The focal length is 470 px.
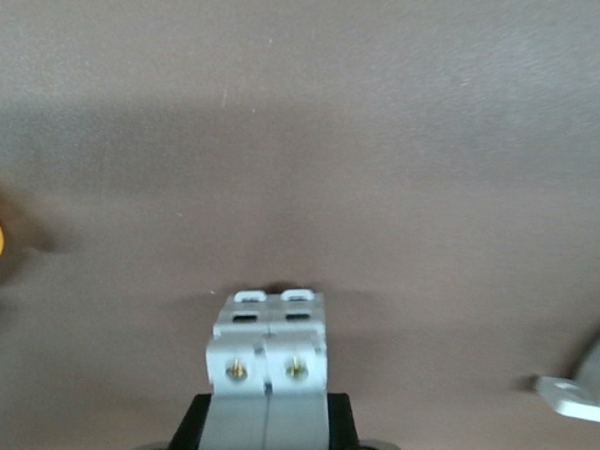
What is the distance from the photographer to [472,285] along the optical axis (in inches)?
7.13

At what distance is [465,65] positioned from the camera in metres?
0.16

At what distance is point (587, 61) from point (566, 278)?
79mm

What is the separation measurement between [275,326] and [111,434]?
106 millimetres

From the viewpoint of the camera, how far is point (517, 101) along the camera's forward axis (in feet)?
0.54

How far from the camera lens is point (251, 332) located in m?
0.15

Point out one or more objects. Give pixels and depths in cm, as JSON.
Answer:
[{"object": "breaker", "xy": [270, 410], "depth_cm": 13.1}]

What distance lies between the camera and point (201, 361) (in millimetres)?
190

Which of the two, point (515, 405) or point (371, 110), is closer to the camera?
point (371, 110)

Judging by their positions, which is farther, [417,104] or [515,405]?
[515,405]

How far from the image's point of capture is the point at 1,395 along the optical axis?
7.71 inches

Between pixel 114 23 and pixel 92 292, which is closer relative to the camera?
pixel 114 23

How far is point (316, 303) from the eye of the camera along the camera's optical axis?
0.17 m

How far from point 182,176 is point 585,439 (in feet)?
0.66

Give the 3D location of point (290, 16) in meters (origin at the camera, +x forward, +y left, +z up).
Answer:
(0.161, 0.003, 0.070)

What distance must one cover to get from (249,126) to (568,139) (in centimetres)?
11.4

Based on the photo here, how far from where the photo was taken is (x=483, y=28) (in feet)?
0.53

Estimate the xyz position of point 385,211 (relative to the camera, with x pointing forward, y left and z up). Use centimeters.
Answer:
(17.5, -3.2, 0.5)
